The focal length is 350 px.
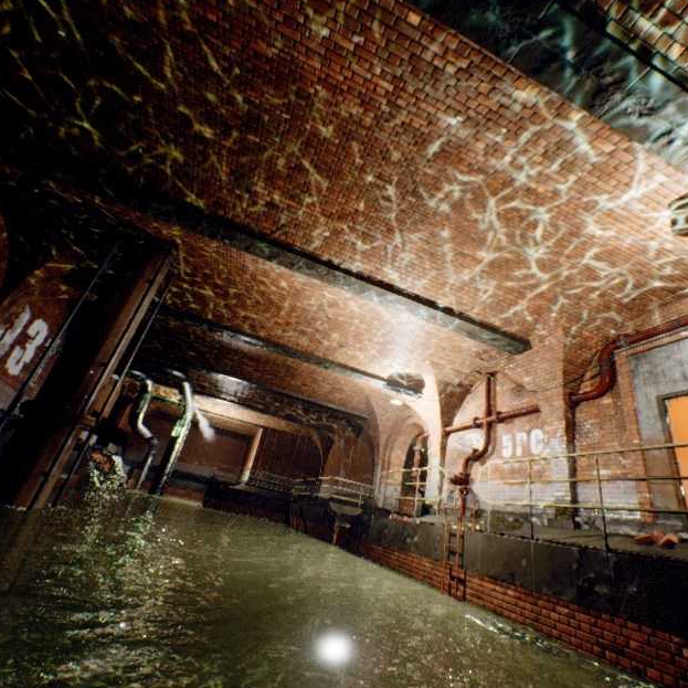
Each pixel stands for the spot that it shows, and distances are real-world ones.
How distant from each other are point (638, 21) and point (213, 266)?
853 centimetres

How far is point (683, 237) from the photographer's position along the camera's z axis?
5.52 metres

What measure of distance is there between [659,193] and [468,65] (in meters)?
3.30

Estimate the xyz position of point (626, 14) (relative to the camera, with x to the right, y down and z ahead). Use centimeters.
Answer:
(272, -316, 335)

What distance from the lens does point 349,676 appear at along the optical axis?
31.3 feet

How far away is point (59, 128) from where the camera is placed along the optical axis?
5948mm

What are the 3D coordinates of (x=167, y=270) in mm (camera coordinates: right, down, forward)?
(-4435, -1864, 8866)

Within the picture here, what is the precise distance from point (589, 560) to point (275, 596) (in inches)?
691

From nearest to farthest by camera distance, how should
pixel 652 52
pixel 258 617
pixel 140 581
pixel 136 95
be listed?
1. pixel 652 52
2. pixel 136 95
3. pixel 258 617
4. pixel 140 581

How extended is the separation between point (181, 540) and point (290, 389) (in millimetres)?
20045

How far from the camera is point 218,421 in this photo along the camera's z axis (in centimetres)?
2831

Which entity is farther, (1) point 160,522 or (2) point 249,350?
(1) point 160,522

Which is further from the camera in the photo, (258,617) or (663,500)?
(258,617)

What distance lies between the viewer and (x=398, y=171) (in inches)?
222

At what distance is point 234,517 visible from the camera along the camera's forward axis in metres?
20.6

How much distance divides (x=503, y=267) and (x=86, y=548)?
76.5ft

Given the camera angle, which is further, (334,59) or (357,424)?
(357,424)

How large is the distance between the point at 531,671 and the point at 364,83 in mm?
8445

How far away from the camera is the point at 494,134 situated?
4700 mm

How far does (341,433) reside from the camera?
21.2 meters

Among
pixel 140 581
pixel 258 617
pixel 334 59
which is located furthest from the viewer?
pixel 140 581

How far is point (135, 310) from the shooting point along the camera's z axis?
8.01 m

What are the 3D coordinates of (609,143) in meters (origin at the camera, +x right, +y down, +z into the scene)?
(3.32, -2.53, 4.39)
